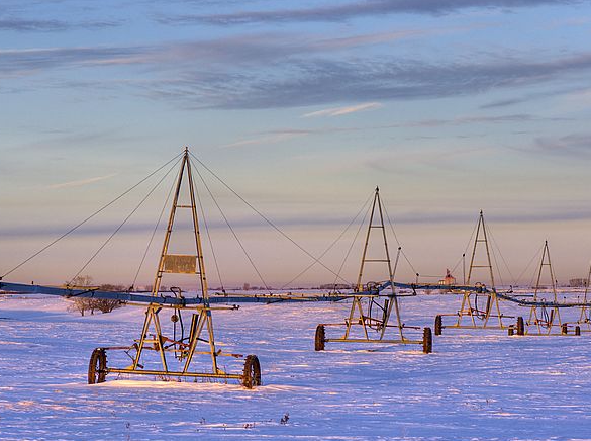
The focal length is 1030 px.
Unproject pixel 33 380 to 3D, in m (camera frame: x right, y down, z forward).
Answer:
(-7.54, 4.62, 29.36)

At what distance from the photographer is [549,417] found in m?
21.9

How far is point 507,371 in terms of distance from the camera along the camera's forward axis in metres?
35.5

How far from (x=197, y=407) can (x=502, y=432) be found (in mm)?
7267

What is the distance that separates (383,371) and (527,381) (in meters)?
6.12

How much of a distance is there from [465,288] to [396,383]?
30.1 metres

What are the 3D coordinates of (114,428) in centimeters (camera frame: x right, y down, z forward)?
(-341, 392, 1926)

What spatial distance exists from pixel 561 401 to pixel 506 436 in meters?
7.32

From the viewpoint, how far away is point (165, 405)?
2346 centimetres

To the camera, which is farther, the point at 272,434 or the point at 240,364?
the point at 240,364

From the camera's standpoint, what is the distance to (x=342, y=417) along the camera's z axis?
846 inches

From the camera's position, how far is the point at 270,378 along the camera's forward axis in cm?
3131

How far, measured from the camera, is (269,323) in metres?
79.8

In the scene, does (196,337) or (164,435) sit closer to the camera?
(164,435)

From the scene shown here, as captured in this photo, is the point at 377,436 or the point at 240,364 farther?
the point at 240,364

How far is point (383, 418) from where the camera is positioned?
842 inches

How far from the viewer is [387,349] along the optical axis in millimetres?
49252

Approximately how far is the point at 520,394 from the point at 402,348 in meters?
23.6

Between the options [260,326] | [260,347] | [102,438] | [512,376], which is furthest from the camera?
[260,326]

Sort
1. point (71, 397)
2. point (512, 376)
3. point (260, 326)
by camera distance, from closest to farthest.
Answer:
point (71, 397), point (512, 376), point (260, 326)

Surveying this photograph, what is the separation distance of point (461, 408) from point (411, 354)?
22.2 m

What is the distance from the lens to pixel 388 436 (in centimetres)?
1843

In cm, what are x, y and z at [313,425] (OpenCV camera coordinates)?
(35, 399, 2000)
